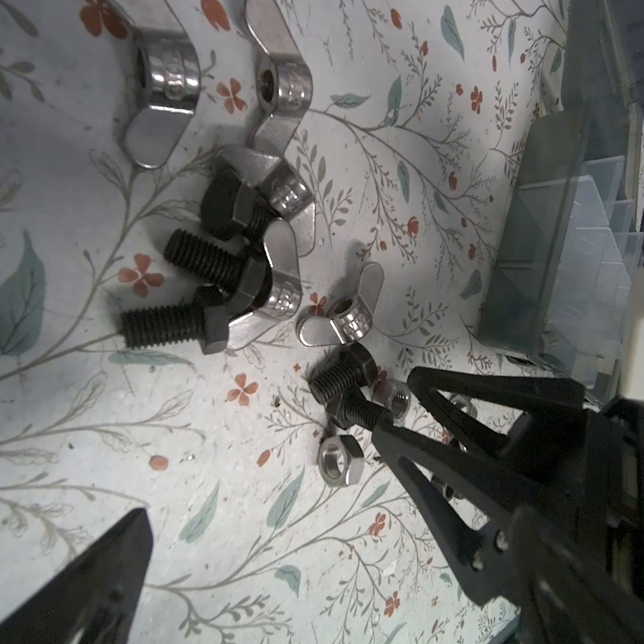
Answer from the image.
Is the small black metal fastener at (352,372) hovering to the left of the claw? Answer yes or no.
no
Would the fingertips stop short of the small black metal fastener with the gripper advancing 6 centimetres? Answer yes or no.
yes
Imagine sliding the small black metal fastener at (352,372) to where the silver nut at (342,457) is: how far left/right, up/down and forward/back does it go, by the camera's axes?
left by 1 centimetre, down by 4 centimetres, forward by 0 centimetres
